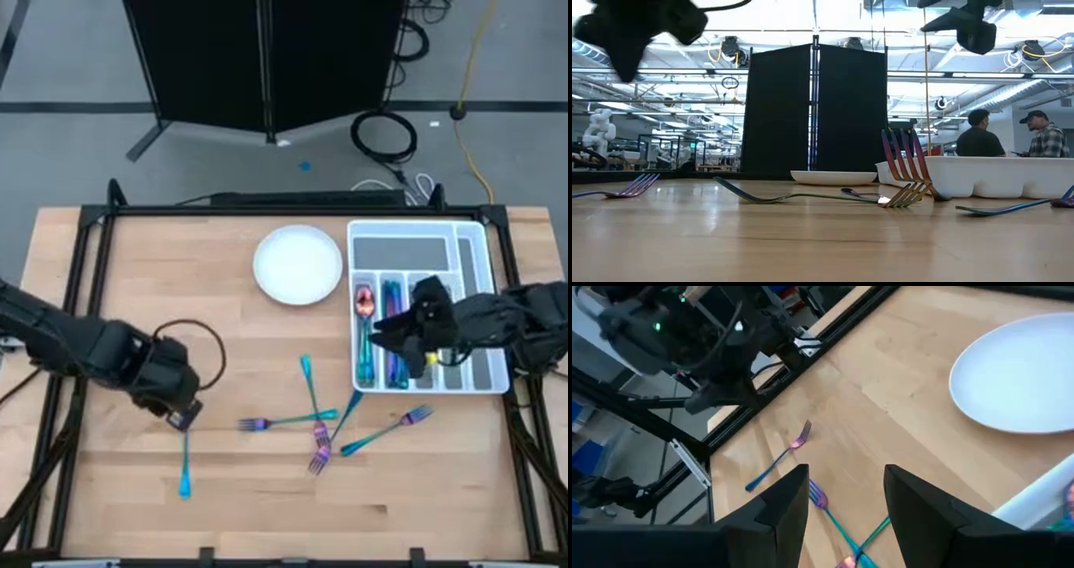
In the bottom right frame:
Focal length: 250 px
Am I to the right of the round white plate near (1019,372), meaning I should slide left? No.
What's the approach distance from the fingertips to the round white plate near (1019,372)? Moving straight along its axis, the tool tip reaches the level of the round white plate near (1019,372) after 260 millimeters.
